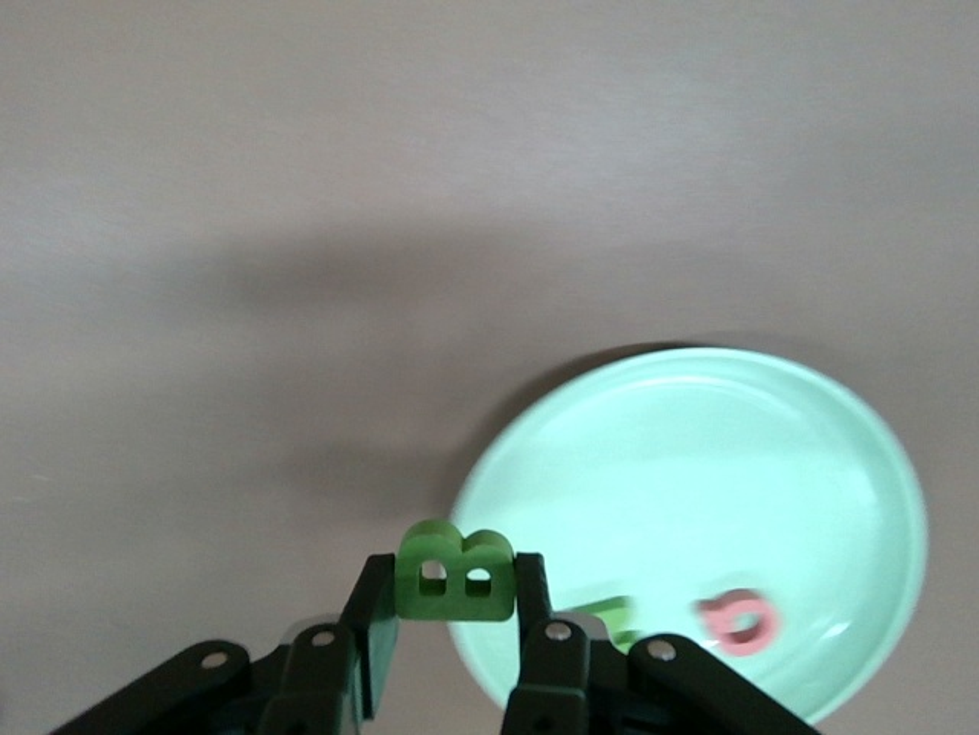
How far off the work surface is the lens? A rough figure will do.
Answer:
242 mm.
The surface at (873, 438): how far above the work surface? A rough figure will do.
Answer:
23 mm.
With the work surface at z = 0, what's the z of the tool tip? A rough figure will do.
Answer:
99 mm.
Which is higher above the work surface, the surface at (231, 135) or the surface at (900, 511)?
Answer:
The surface at (900, 511).
